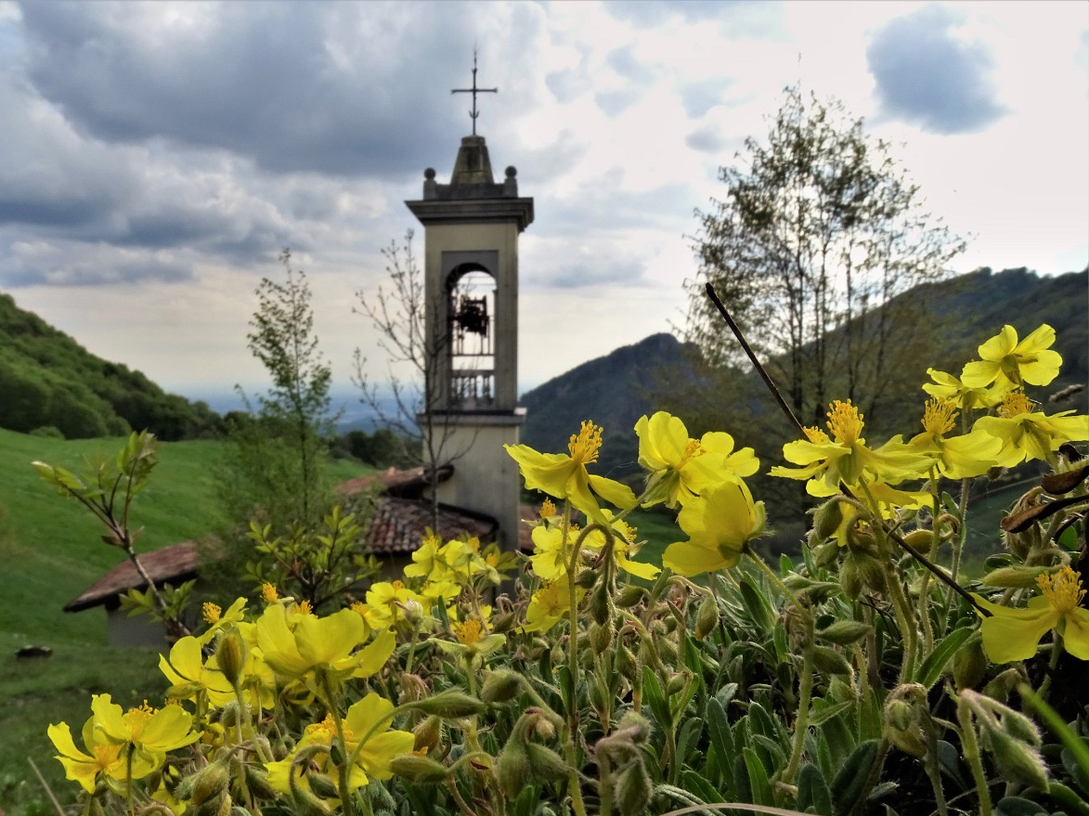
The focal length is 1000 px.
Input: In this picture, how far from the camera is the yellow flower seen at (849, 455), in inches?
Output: around 6.6in
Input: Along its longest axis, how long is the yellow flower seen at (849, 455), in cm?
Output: around 2.5cm
